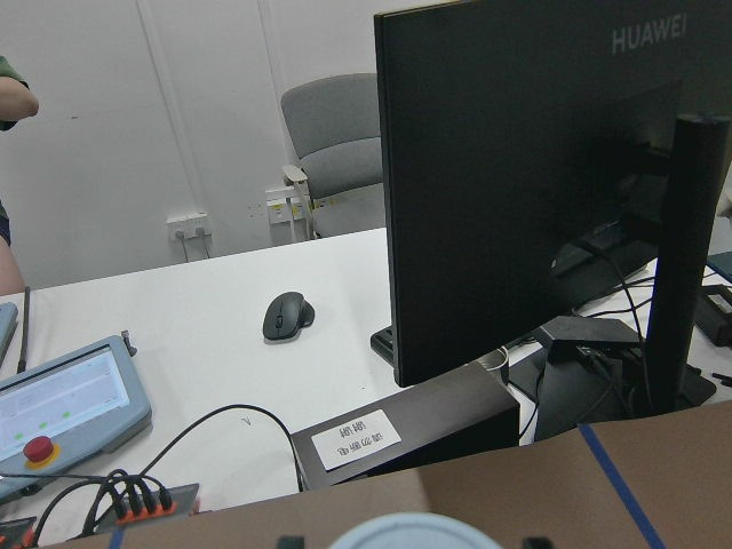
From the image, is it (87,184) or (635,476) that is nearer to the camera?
(635,476)

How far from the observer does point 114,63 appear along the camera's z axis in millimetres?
1956

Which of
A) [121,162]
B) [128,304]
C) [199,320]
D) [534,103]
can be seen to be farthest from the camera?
[121,162]

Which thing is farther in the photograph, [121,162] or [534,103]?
[121,162]

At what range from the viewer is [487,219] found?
17.23 inches

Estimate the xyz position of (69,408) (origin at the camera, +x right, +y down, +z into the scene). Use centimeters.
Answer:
(-38.5, 17.6, 68.2)

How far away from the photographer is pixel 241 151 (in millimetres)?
2189

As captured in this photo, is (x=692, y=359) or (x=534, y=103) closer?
(x=534, y=103)

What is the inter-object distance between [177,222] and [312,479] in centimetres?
196.1

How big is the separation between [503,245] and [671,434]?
0.210 meters

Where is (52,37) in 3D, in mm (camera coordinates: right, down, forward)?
(-1127, -843, 1881)

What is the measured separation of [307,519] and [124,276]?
79.1 cm

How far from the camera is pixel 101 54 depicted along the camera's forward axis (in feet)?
6.347

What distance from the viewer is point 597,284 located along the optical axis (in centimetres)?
57.9

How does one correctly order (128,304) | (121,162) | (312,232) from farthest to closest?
(121,162)
(312,232)
(128,304)

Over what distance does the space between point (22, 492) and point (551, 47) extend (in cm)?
69.6

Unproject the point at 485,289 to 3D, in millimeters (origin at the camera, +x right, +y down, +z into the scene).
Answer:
(107, 16, 477)

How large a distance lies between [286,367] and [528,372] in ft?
1.077

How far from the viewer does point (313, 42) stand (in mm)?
2043

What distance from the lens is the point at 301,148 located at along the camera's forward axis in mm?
2005

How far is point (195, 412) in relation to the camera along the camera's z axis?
692mm

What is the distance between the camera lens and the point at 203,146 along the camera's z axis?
7.068ft

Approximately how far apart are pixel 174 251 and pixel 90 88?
0.722 m
